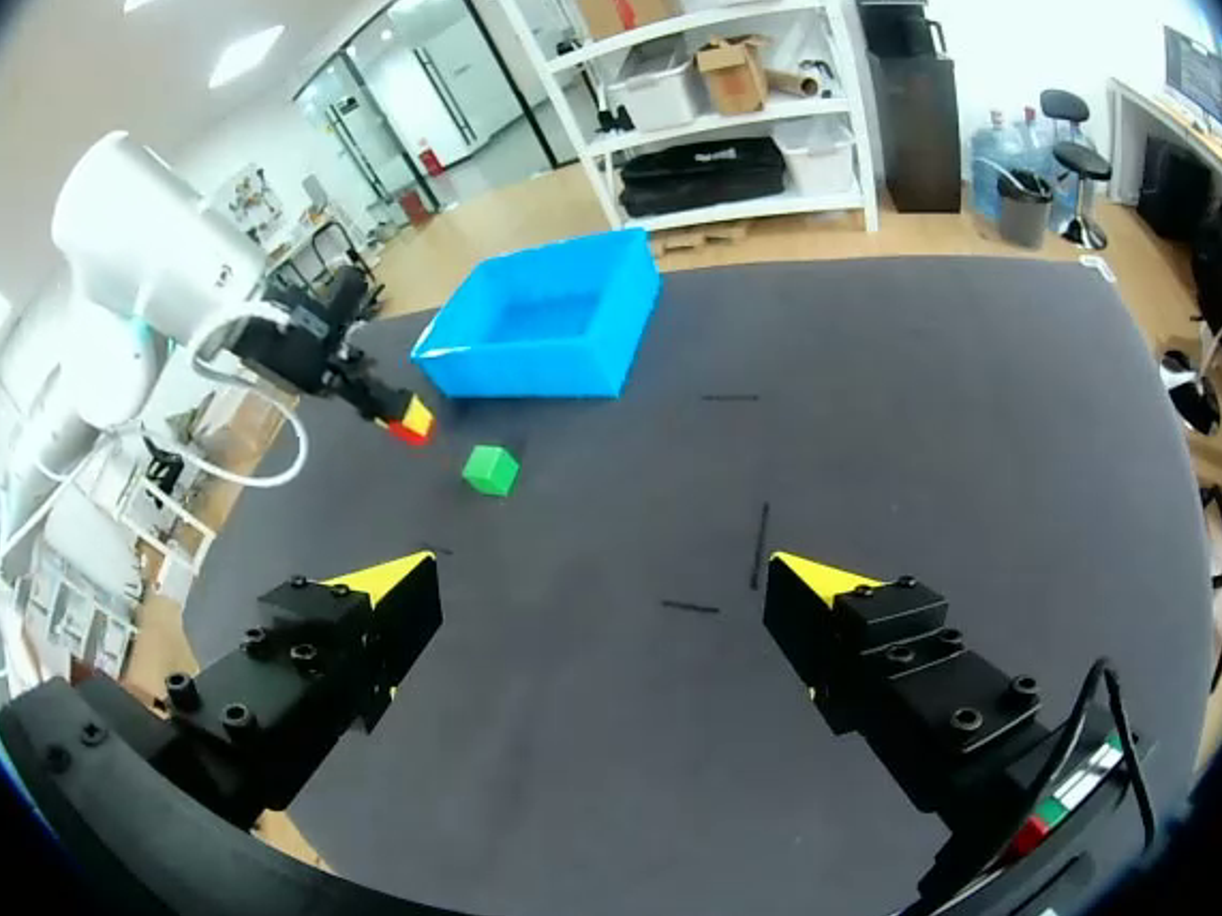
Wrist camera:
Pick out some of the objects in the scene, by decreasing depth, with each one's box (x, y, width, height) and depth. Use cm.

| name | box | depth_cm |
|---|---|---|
| black bag | [621, 137, 164, 79] | 175.9 |
| white metal shelf | [625, 186, 240, 45] | 161.2 |
| clear plastic storage box | [608, 36, 98, 95] | 132.0 |
| white metal shelf | [586, 92, 264, 66] | 127.8 |
| cardboard box | [696, 36, 72, 80] | 122.6 |
| blue plastic bin | [411, 229, 250, 169] | 50.6 |
| green cube | [462, 445, 58, 52] | 35.4 |

